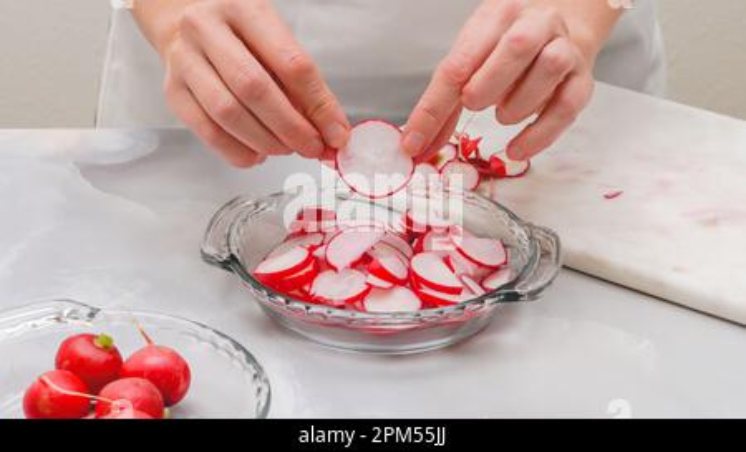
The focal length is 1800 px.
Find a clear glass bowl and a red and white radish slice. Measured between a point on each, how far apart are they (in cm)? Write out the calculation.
Clear glass bowl: at (378, 331), depth ≈ 85.0 cm
Red and white radish slice: at (375, 159), depth ≈ 91.2 cm
Difference in the image plane ≈ 8.4 cm
Depth difference = 91.2 - 85.0 = 6.2 cm
Total distance = √(difference in the image plane² + depth difference²) = √(8.4² + 6.2²) = 10.4 cm
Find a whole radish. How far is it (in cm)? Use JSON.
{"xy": [159, 370], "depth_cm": 79.5}
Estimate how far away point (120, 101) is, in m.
1.187
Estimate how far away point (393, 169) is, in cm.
91.5
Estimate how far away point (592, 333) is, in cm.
88.4
